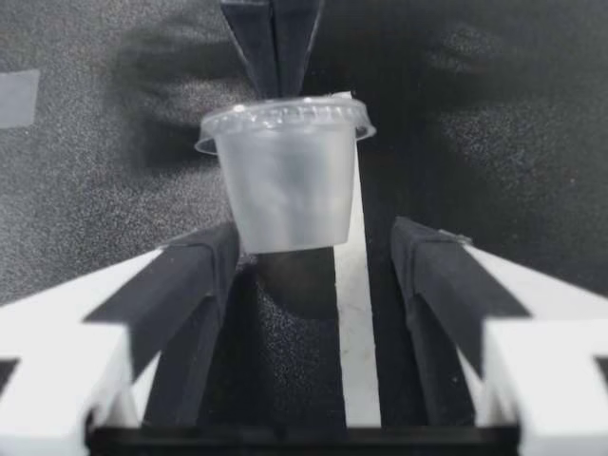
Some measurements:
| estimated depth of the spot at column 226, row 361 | 16.0 centimetres |
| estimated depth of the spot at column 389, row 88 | 18.1 centimetres |
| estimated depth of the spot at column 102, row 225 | 17.5 centimetres |
